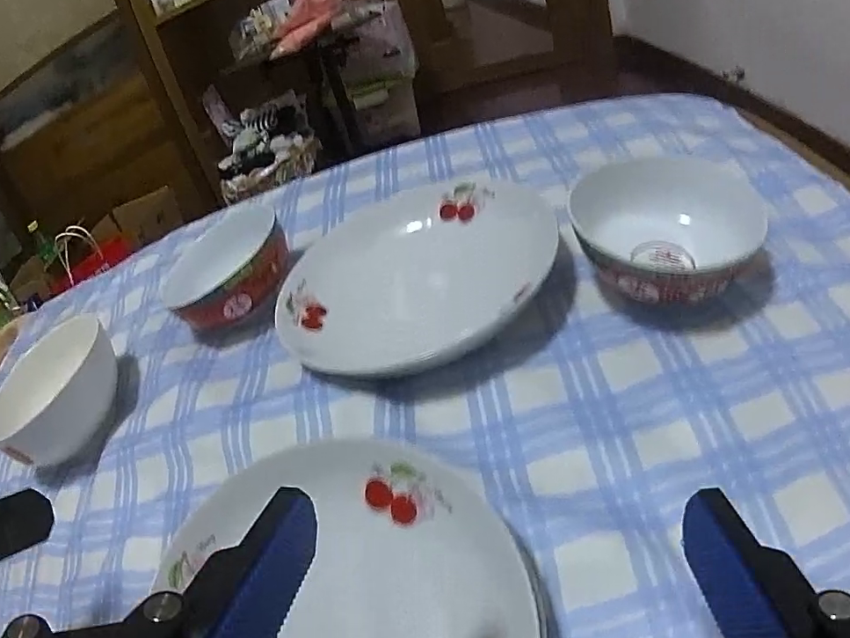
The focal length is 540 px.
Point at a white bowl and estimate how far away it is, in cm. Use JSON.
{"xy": [665, 231], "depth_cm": 32.7}
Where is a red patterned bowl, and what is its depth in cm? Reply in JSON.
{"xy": [236, 279], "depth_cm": 32.9}
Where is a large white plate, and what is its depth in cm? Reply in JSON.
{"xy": [421, 275], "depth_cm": 36.2}
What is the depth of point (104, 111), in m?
1.130
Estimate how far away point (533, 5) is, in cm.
181.5
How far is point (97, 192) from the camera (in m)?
1.255
